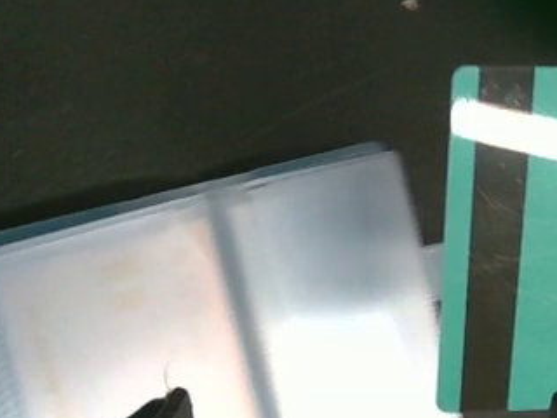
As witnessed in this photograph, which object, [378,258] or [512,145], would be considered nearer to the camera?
[512,145]

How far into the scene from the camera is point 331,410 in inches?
7.82

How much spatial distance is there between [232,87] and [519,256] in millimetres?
100

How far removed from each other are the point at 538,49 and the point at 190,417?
0.922 ft

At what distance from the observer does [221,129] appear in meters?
0.204

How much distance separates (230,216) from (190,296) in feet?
0.083

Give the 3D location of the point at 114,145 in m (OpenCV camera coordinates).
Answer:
(-0.042, -0.016, 0.183)

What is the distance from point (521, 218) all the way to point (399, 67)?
120 mm

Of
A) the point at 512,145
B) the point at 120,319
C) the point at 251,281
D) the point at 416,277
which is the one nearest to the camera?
the point at 512,145

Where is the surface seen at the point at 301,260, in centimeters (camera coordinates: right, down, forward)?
(0.7, 1.5, 19.9)

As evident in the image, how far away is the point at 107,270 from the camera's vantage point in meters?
0.166

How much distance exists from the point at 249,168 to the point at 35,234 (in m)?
0.066

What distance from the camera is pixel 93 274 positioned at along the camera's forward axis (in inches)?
6.45

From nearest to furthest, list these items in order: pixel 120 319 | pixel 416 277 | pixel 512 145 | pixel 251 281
pixel 512 145
pixel 120 319
pixel 251 281
pixel 416 277

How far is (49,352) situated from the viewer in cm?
15.7

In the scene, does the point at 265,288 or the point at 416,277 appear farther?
the point at 416,277

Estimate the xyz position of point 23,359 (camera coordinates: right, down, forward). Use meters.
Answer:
(-0.054, 0.032, 0.154)

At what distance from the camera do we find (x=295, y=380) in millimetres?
194

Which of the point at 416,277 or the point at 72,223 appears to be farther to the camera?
the point at 416,277

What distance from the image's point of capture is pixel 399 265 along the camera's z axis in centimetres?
21.4

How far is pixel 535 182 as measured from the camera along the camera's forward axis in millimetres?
147

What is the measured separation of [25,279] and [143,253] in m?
0.028

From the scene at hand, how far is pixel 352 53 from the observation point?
0.240m
